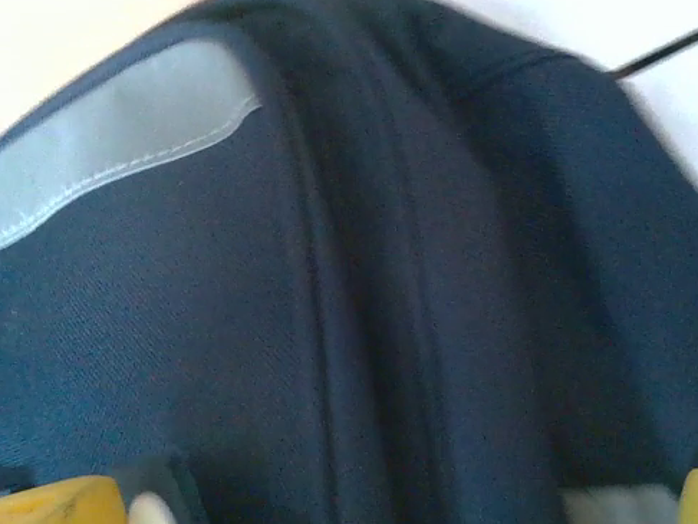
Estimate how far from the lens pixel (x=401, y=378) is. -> 0.095 m.
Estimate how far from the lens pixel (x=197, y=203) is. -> 0.118 m.
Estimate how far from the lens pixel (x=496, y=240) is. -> 0.104 m.
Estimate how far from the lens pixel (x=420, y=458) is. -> 0.091 m.
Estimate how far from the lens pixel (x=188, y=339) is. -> 0.112 m.
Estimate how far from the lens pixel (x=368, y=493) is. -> 0.090 m.
